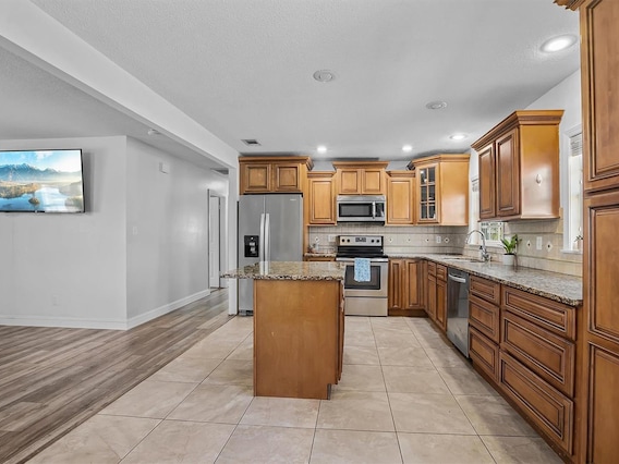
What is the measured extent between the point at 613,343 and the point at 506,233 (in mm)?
2431

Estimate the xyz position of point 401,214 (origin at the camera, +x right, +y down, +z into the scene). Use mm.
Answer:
(1504, -292, 5020)

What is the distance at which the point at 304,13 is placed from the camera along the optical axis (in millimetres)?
1821

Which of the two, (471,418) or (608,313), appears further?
(471,418)

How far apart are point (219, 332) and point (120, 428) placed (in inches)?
75.7

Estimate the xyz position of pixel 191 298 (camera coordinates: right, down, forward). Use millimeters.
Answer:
(-2057, 1174, 5596)

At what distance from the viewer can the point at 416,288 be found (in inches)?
182

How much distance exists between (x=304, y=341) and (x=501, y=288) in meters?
1.52

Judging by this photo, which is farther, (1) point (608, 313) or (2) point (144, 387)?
(2) point (144, 387)

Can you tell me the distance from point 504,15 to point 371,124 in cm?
190

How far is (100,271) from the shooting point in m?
4.15

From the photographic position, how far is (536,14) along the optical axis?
1.76 metres

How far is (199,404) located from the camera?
2300 mm

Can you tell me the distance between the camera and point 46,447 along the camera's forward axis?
73.8 inches

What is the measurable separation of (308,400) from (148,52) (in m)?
2.77

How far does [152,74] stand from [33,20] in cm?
79

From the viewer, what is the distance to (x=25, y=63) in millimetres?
2385

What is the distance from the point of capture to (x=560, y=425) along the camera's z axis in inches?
63.1

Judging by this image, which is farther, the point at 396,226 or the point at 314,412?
the point at 396,226

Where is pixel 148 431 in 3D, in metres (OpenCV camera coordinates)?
(-0.99, 1.24, 1.99)

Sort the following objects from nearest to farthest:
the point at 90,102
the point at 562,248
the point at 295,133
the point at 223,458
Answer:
the point at 223,458, the point at 562,248, the point at 90,102, the point at 295,133

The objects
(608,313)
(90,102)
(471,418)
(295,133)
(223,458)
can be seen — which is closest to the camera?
(608,313)

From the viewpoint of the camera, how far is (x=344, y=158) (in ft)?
17.3
